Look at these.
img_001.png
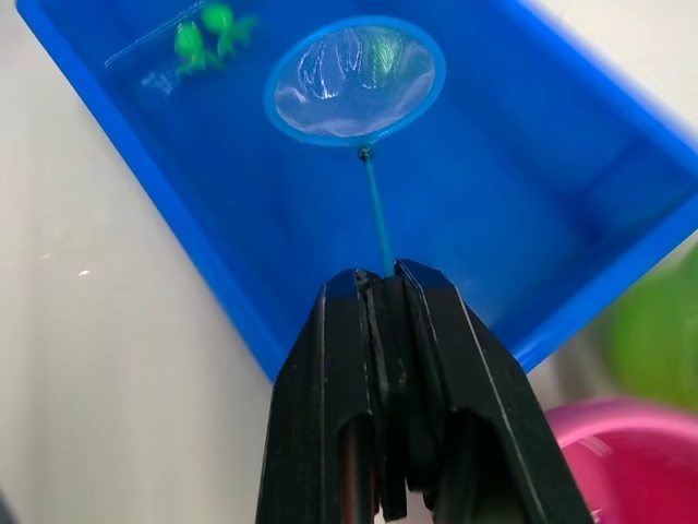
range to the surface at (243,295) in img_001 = 0.162 m
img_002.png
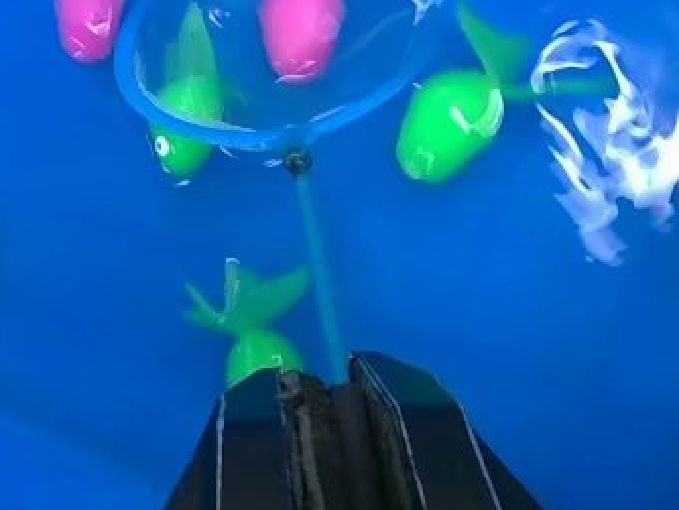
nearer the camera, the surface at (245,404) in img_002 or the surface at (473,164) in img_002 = the surface at (245,404) in img_002
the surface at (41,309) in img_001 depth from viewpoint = 0.233 m
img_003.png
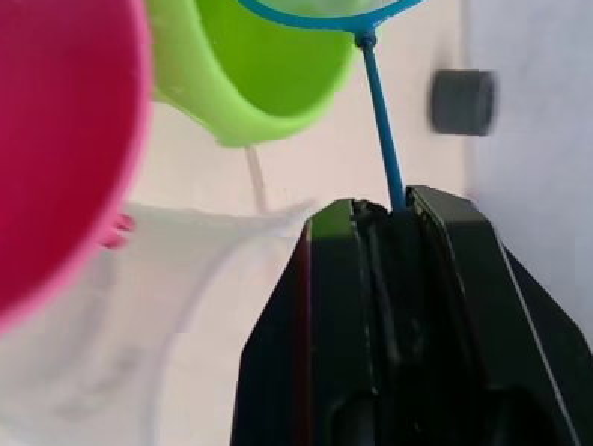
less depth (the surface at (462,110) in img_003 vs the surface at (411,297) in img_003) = the surface at (411,297) in img_003
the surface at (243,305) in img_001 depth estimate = 0.159 m
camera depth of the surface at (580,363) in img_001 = 0.197 m
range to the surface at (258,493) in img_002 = 0.064 m
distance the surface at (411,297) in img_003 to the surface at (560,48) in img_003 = 0.574 m
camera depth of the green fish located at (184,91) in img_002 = 0.165 m
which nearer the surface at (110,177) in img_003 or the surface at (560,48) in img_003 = the surface at (110,177) in img_003
